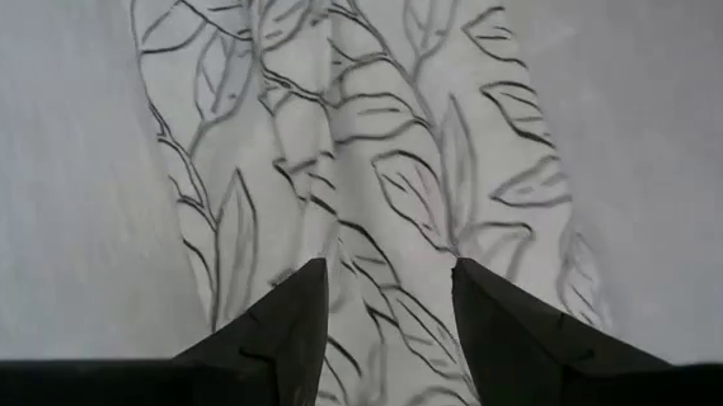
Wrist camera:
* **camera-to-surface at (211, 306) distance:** 16.8 cm
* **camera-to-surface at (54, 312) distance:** 16.1 cm
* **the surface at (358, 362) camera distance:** 16.2 cm
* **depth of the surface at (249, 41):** 18.0 cm
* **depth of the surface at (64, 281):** 16.3 cm
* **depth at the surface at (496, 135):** 18.8 cm
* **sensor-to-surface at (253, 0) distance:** 18.1 cm
